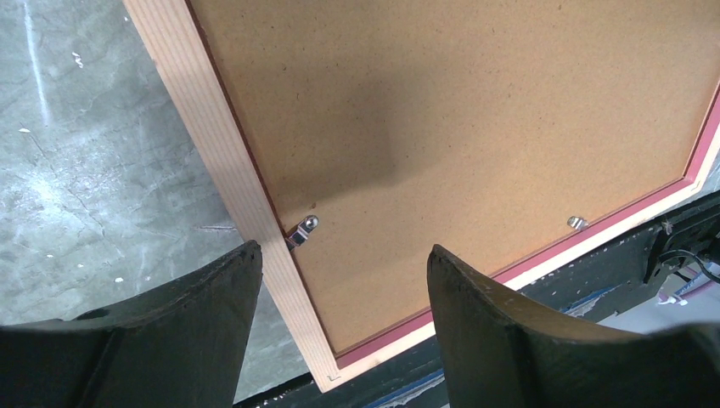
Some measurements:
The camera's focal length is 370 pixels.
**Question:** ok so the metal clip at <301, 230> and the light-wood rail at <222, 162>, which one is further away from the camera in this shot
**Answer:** The more distant is the metal clip.

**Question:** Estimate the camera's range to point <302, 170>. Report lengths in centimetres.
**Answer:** Around 16.1 cm.

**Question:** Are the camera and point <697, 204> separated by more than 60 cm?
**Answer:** nope

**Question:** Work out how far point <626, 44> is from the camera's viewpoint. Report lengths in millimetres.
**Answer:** Estimated at 198 mm.

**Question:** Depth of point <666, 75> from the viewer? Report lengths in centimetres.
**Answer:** The depth is 22.5 cm.

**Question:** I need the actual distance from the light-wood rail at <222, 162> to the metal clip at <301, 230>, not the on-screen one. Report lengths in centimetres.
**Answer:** It comes to 5.0 cm.

